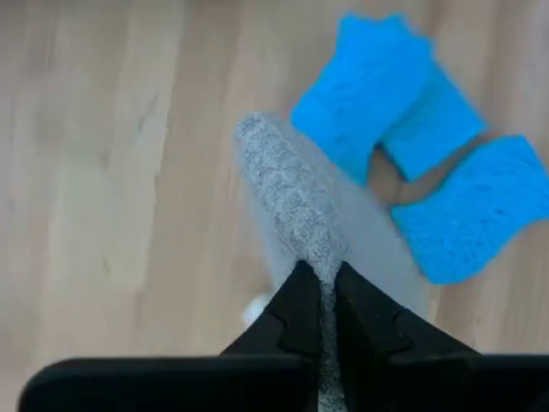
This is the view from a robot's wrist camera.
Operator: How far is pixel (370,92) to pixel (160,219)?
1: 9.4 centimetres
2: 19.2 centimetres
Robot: 2
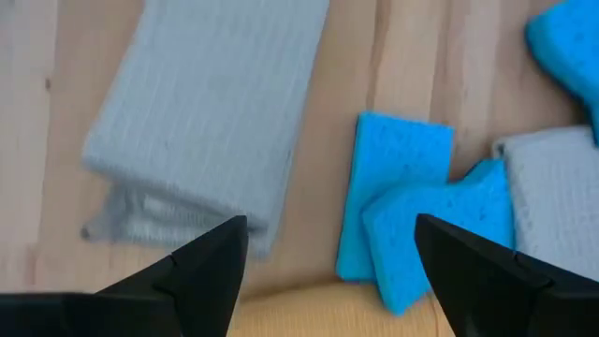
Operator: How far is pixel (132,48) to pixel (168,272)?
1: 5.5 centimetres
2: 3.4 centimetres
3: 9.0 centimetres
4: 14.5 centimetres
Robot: 4
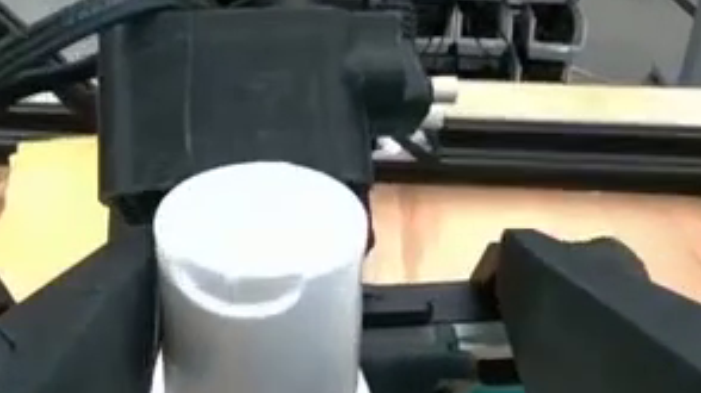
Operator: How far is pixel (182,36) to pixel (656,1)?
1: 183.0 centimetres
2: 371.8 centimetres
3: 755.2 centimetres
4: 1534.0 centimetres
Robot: 2
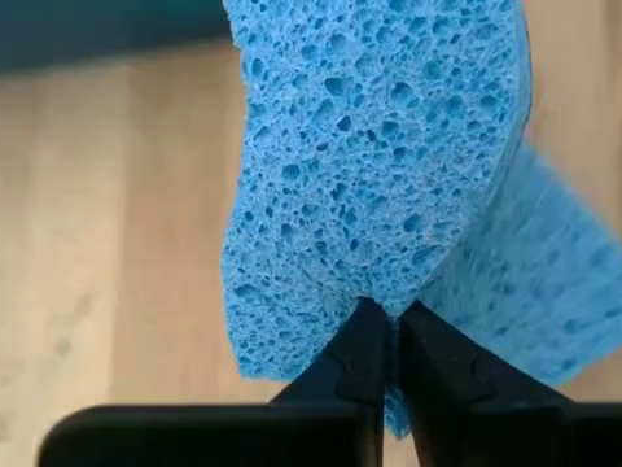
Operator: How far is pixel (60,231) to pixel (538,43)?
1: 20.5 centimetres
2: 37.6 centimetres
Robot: 1
